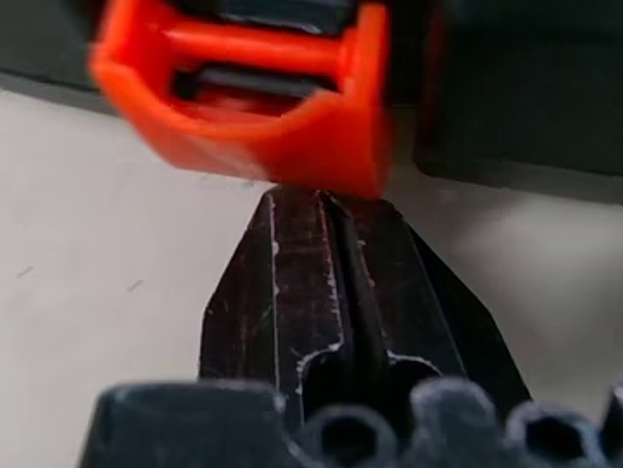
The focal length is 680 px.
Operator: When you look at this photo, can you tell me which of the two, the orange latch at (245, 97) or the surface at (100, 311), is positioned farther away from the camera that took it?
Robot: surface at (100, 311)
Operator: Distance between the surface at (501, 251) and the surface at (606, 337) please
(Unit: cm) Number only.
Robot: 1.8
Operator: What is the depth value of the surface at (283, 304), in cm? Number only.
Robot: 6.8
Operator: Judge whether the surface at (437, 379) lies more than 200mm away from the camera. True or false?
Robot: false
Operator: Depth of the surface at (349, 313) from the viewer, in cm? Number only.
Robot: 6.9
